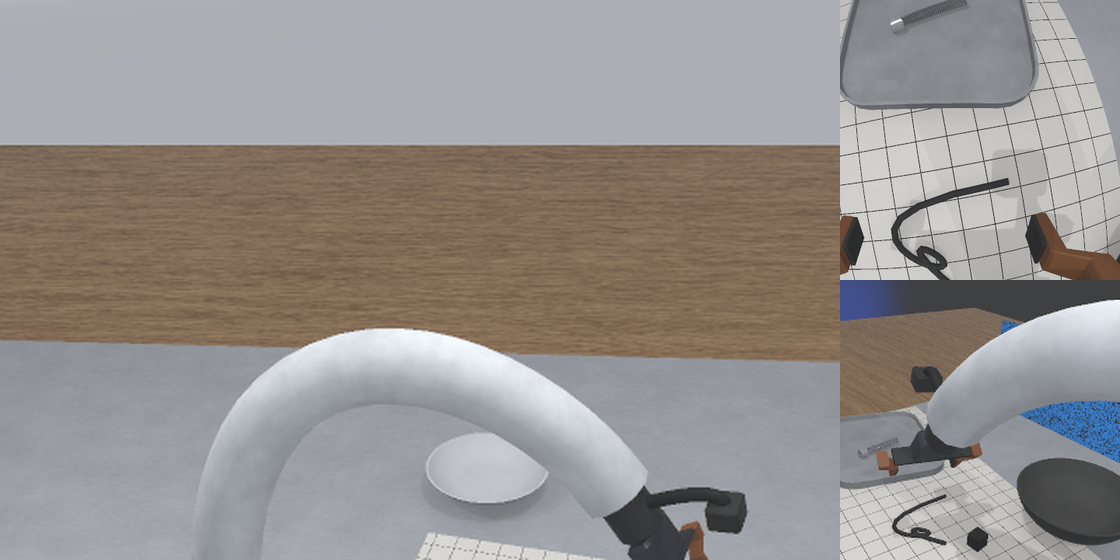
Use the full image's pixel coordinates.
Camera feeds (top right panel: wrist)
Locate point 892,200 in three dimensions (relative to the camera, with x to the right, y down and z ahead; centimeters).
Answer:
(-7.3, 5.2, 18.0)

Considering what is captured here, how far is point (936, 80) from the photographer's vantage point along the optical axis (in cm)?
19.9

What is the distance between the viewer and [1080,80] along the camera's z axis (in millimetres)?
216

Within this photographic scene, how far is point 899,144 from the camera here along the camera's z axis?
0.621ft

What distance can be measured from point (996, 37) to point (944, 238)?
0.192 metres

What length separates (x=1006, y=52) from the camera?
21.1 cm

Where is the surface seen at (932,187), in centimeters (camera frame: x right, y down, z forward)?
(-3.9, 3.9, 18.5)

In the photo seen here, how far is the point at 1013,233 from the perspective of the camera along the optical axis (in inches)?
7.26

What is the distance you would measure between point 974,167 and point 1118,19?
0.270 m

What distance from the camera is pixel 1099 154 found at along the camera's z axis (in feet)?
0.670

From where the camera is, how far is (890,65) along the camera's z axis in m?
0.199

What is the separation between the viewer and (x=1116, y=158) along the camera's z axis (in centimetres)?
20.6

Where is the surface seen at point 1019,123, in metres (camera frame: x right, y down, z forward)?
(0.035, -0.015, 0.202)

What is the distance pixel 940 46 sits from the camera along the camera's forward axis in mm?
206
